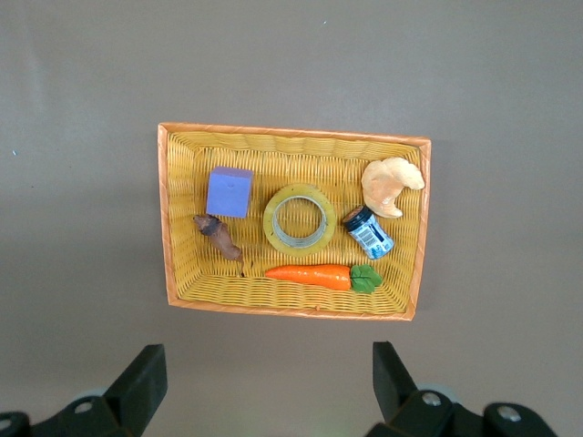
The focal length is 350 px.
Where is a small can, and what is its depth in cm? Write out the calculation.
Position in the image: (369, 233)
Endpoints: (353, 213), (386, 254)
Apparent span = √((386 - 353)² + (254 - 213)²) = 53 px
True span ≈ 8.2 cm
Distance from the camera = focal length · true span / apparent span = 350 · 8.2 / 53 = 54.2 cm
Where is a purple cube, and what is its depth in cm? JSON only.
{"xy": [229, 191], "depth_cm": 52.1}
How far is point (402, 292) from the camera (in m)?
0.568
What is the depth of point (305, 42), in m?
0.536
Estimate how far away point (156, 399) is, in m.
0.139
